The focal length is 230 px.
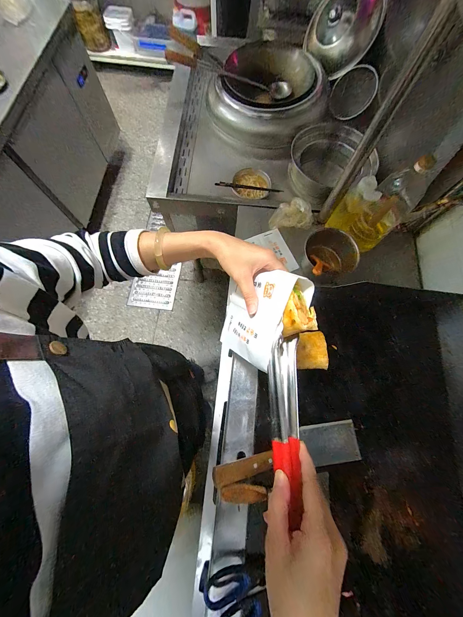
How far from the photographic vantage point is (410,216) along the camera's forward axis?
0.61 meters

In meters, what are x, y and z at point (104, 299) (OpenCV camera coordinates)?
(-0.812, -0.056, 1.458)

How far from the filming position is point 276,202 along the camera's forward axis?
0.81 meters

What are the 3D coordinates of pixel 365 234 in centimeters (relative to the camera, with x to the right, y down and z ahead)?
(38.7, -21.2, 66.0)

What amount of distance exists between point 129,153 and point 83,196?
0.53 metres

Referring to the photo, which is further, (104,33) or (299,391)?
(104,33)

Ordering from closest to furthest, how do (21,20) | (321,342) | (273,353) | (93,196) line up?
1. (273,353)
2. (321,342)
3. (21,20)
4. (93,196)

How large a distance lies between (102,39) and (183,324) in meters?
2.35

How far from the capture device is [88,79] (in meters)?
1.22

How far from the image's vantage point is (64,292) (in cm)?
29.3

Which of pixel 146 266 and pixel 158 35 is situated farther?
pixel 158 35

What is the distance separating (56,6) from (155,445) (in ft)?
5.97

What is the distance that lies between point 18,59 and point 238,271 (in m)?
1.75

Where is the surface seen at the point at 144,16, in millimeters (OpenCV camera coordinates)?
(-671, -2246, 1757)

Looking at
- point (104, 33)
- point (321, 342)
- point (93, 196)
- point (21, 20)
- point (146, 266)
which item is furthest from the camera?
point (104, 33)

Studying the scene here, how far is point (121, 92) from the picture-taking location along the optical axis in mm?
2003

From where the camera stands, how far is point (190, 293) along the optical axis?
4.948 feet

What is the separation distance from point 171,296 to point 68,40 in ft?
4.32

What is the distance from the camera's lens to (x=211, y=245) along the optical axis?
32.6 cm

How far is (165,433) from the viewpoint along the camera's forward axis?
11.93 inches

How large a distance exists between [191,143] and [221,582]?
1306 mm

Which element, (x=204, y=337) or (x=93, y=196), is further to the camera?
(x=93, y=196)

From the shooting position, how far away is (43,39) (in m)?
1.06
